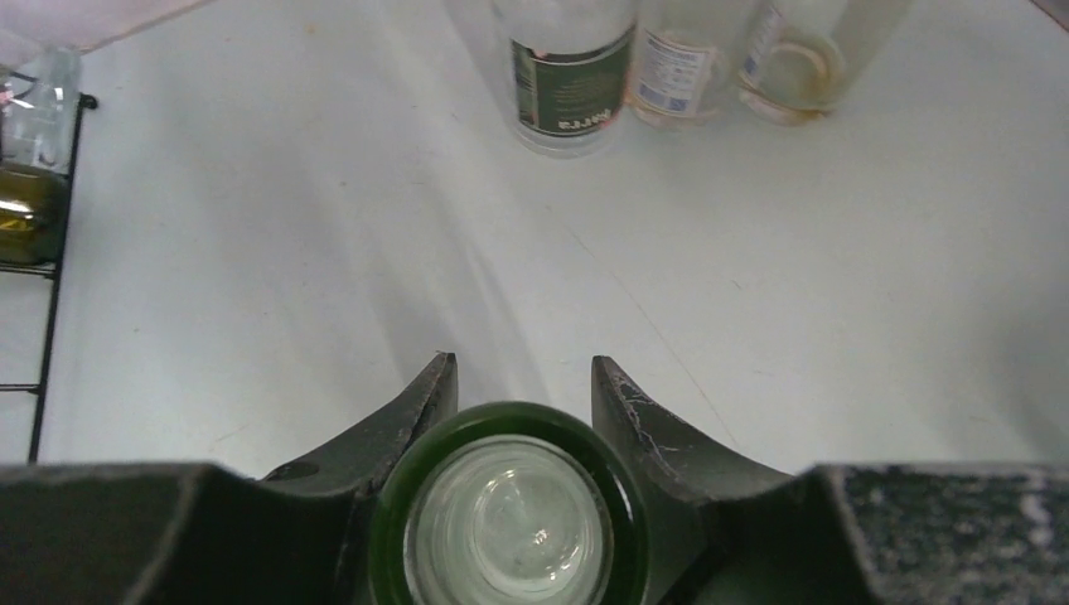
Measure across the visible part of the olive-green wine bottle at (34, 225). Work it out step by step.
True size ≈ 6.6 cm
Edges: (34, 168), (34, 264)
Size in the image = 264 − 168 = 96 px
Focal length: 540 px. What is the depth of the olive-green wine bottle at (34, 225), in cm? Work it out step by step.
Depth = focal length × true size / size in the image = 540 × 6.6 / 96 = 37.1 cm
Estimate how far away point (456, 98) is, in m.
0.450
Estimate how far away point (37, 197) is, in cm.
36.5
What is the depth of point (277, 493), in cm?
4.2
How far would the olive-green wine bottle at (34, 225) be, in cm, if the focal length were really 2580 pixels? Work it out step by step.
Depth = focal length × true size / size in the image = 2580 × 6.6 / 96 = 177.4 cm
